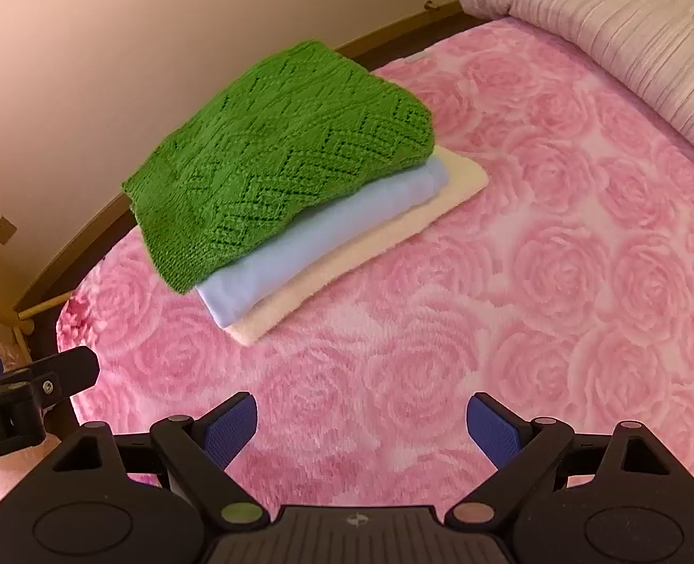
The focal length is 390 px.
1. For this image, determine the depth of point column 567, row 393. In cm, please.
33.3
2. Tell me the distance from the camera to point column 74, row 116. In cm, please.
90.4
3. Is it more than 80 cm from the camera to point column 316, row 356?
no
